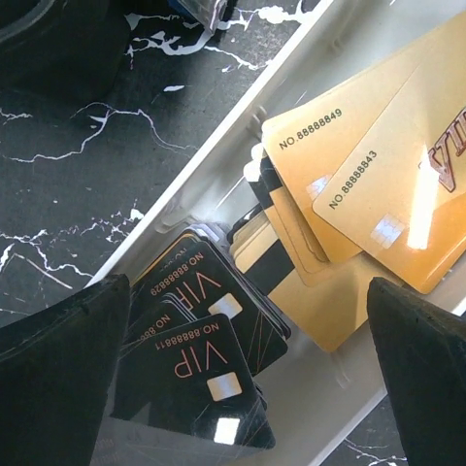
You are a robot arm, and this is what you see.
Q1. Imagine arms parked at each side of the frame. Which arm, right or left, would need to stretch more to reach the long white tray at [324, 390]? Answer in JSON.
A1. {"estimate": "left"}

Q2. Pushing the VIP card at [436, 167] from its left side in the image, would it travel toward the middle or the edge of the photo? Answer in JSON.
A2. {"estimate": "the edge"}

